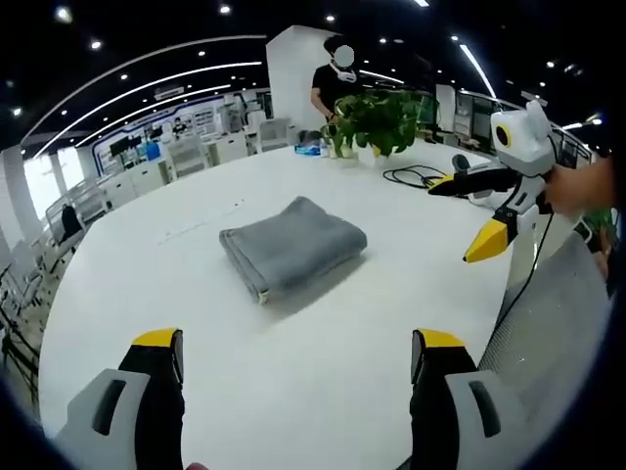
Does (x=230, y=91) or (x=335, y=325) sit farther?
(x=230, y=91)

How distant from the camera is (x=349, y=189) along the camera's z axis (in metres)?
0.56

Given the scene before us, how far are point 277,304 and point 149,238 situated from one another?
0.43 meters

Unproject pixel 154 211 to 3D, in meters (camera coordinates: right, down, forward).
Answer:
(-0.535, -0.096, 0.582)

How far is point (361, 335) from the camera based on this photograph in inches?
8.54

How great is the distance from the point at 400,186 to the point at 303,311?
49.6 cm

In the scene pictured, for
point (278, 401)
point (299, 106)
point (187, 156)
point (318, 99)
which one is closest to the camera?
point (278, 401)

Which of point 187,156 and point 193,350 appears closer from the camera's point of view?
point 193,350

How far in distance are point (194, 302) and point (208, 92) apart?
649.8 centimetres

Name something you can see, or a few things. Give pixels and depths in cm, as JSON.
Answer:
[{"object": "folded grey towel", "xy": [291, 245], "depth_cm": 30.1}, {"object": "white table", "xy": [293, 362], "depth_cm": 19.6}]

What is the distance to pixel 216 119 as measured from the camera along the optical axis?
9.889 ft

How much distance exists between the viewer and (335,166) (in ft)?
2.44

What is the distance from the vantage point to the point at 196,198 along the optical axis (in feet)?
2.04

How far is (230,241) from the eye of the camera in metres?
0.33

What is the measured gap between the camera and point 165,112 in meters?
3.96

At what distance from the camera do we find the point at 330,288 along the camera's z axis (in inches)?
11.02

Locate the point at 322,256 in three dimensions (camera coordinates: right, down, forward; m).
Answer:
(0.021, 0.022, 0.280)

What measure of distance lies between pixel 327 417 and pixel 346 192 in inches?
19.82
